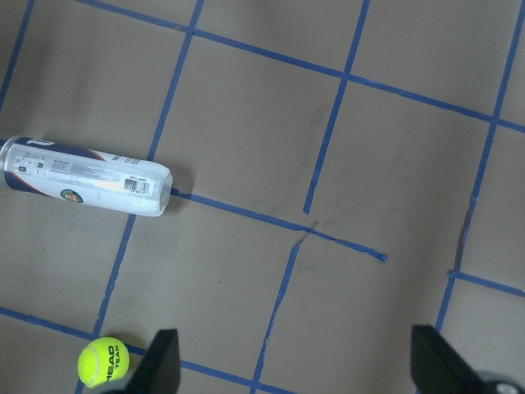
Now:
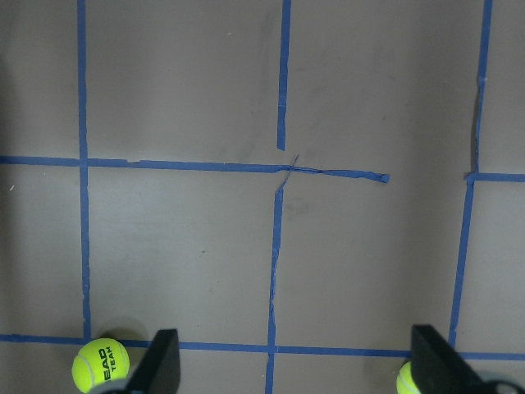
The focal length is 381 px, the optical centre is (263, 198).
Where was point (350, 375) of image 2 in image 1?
out of view
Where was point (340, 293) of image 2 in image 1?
[326, 347]
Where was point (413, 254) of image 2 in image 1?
[394, 328]
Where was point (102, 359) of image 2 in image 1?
[109, 355]
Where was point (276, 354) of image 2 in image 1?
[257, 390]
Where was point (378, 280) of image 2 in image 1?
[361, 343]
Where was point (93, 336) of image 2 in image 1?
[101, 335]
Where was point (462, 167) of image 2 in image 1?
[447, 264]
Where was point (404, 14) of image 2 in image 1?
[423, 134]
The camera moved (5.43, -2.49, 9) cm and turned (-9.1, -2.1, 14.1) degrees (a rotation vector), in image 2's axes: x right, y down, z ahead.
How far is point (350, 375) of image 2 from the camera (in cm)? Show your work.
In image 1: out of view, so can't triangulate
Depth by eye ≈ 51.1 cm
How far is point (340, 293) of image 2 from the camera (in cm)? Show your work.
In image 1: (326, 347)
Lens distortion: small
Without the rotation = (326, 347) rotated by (9.1, 2.1, -14.1) degrees = (363, 262)
Shift in y = 262 - 293 = -31 px
Pixels from centre = 262 - 198 = 64 px
Depth = (focal length · move down - pixels from centre · move ahead) / shift = (381 · (-2.49) - 64 · 9) / (-31) = (-948.69 - 576) / (-31) = -1524.69 / (-31) = 49.2 cm
